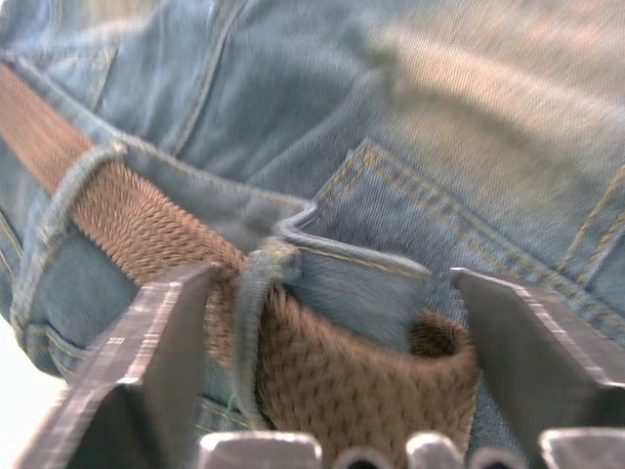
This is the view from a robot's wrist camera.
The distance between the lens and the point at [527, 260] is 12 cm.
The distance between the lens and the point at [87, 94] is 23 cm.
The distance between the lens and the point at [293, 313] is 10 cm.
The distance between the lens and the point at [508, 122] is 13 cm.
